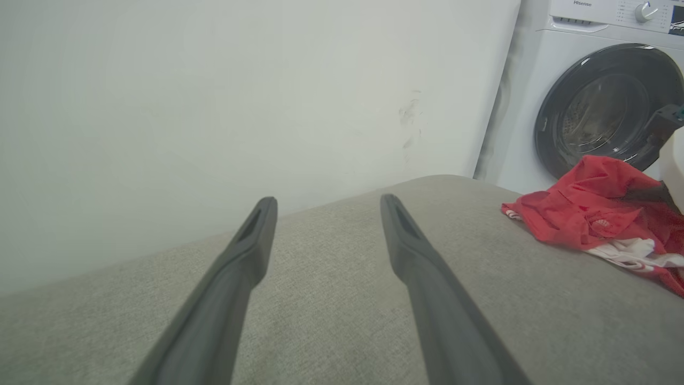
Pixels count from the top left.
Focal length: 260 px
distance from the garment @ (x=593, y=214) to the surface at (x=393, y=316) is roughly 30.8 cm
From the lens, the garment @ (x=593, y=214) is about 31.9 cm away.
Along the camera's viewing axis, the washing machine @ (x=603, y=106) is 89.8 cm out.
